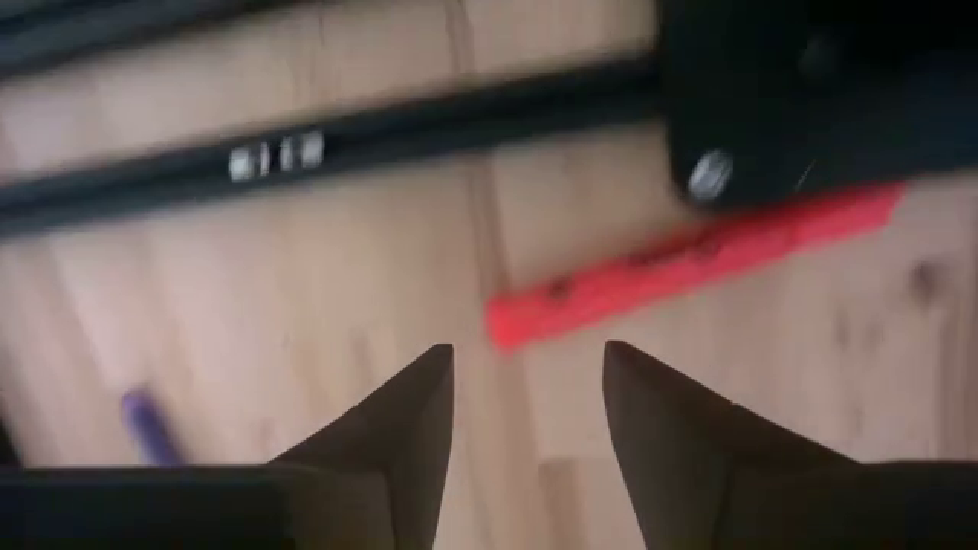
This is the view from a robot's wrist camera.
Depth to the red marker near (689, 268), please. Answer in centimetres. 15.0
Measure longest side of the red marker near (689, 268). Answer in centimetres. 12.6
